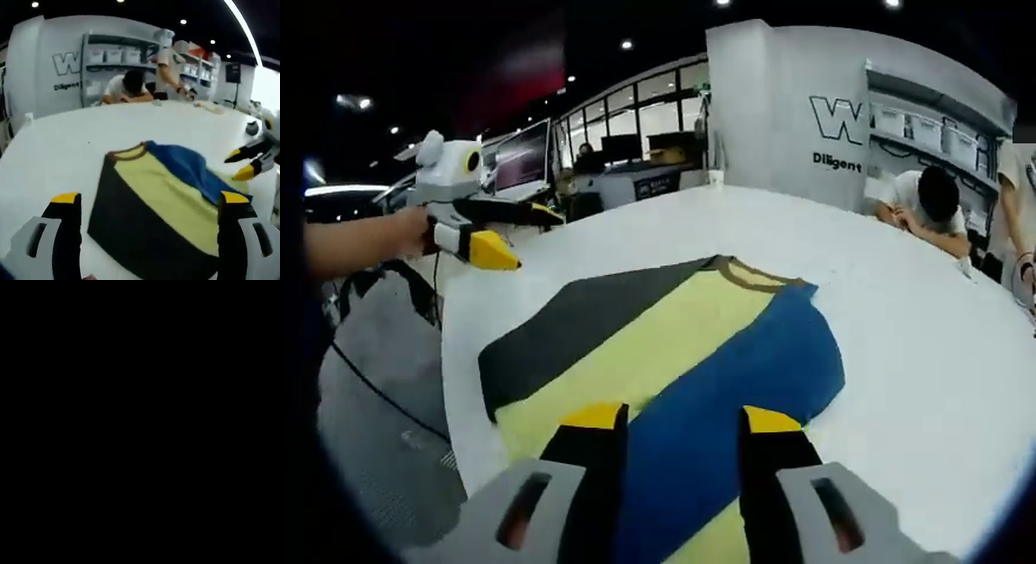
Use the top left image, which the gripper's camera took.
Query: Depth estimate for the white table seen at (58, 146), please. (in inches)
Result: 16.5
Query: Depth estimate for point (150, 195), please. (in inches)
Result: 10.2
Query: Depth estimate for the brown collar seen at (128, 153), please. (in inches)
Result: 16.0
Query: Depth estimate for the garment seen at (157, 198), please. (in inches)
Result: 9.9
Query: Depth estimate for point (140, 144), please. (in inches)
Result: 17.9
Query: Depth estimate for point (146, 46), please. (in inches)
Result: 94.9
